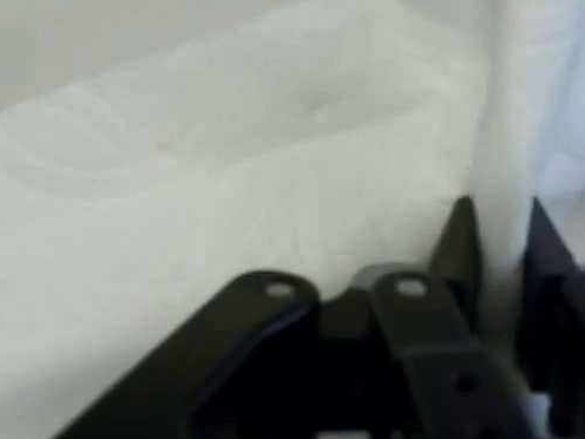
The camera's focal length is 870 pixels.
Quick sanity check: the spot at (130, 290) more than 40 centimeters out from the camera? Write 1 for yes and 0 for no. 0
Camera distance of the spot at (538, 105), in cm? around 15.6 centimeters
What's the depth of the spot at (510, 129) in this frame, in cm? around 15.6 centimeters
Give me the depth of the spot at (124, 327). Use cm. around 17.2 centimeters
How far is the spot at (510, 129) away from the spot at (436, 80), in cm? around 2.1 centimeters
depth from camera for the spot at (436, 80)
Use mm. around 171 millimeters
